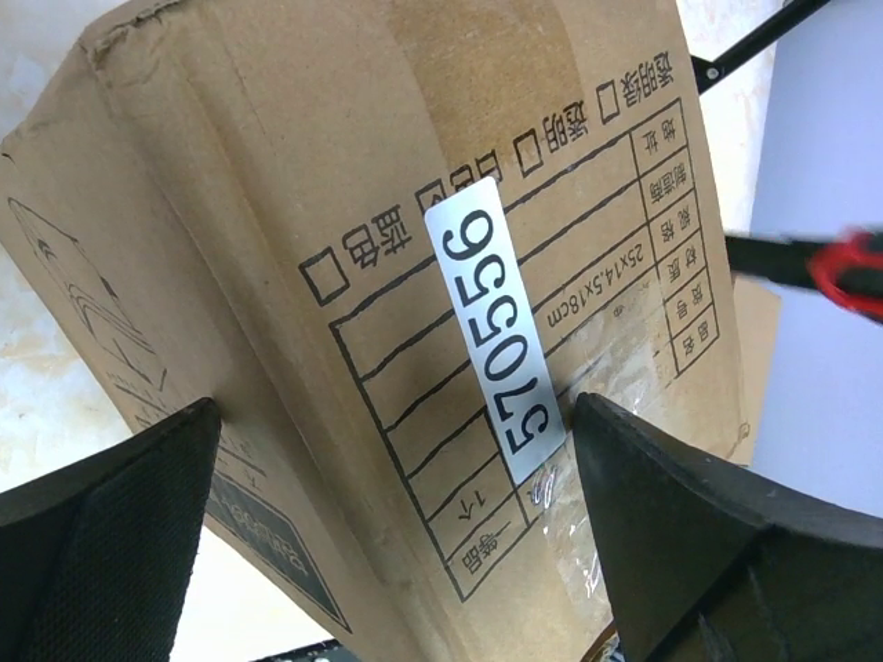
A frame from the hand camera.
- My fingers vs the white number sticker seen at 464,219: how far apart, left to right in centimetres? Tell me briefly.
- 1.3cm to the right, more or less.
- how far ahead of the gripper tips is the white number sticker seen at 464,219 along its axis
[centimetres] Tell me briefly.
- Approx. 1.0cm.
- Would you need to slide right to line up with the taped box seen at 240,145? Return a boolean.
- False
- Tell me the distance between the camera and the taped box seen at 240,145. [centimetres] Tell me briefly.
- Maybe 8.9cm.
